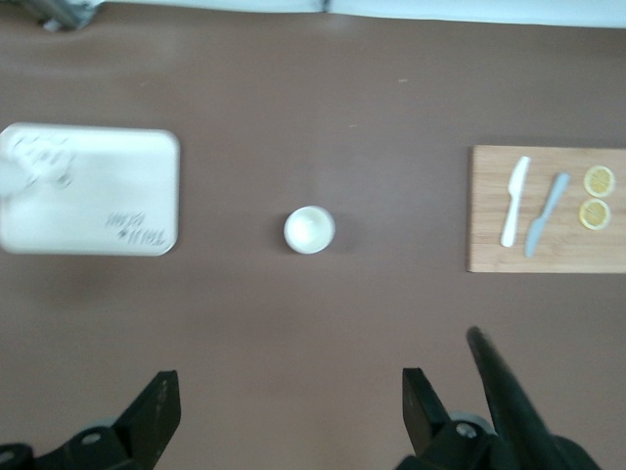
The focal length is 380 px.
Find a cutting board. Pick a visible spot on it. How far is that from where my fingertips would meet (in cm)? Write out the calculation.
Where the fingertips would meet: at (290, 374), depth ≈ 16.4 cm
Cutting board: at (568, 249), depth ≈ 72.2 cm
Forward = object depth − fingertip depth = 72.2 − 16.4 = 55.8 cm
Right of the fingertips ≈ 49.9 cm
Down from the fingertips ≈ -3.6 cm
Total distance = √(forward² + right² + down²) = √(55.8² + 49.9² + (-3.6)²) = 74.9 cm
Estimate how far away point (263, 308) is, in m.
0.709
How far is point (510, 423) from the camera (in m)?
0.100
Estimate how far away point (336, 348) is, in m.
0.719
